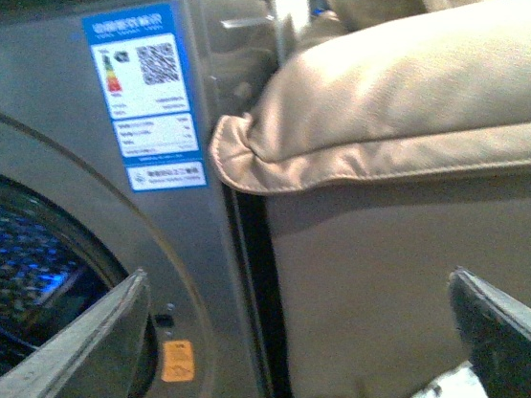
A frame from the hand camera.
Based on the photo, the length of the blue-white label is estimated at 13.0 cm.
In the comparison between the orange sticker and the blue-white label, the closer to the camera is the blue-white label.
